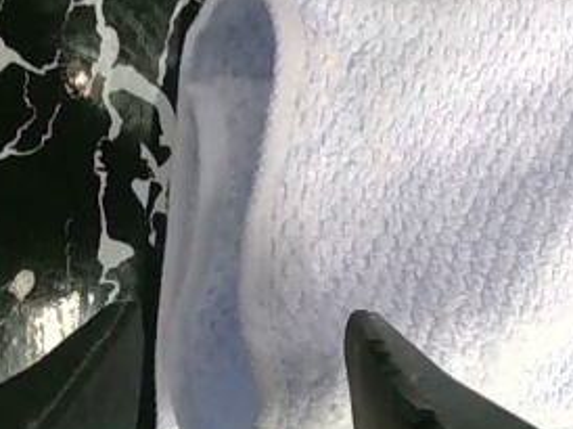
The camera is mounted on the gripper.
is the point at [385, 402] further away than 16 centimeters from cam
No.
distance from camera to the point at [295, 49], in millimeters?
Approx. 158 millimeters.
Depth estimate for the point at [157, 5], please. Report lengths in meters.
Approx. 0.172 meters.
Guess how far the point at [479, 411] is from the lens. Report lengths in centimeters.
Approx. 9.8 centimeters.
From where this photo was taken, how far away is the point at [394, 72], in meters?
Approx. 0.171 meters.
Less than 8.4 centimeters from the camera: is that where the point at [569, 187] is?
No.
